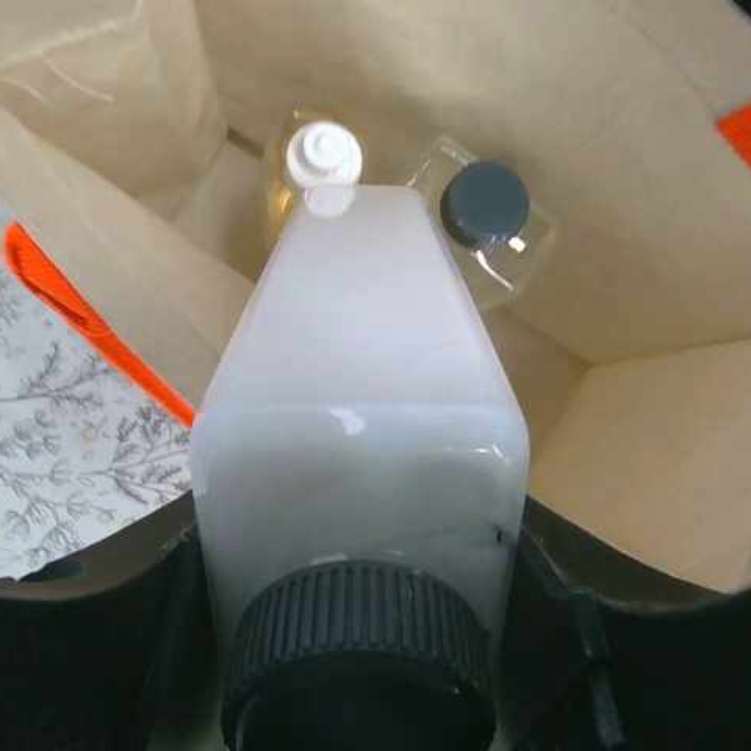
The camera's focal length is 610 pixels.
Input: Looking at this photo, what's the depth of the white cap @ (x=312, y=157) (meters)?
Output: 0.233m
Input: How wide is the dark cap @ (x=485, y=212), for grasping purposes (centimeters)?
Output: 3.6cm
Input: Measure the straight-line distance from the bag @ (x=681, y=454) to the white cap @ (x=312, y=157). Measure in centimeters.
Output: 21.0cm
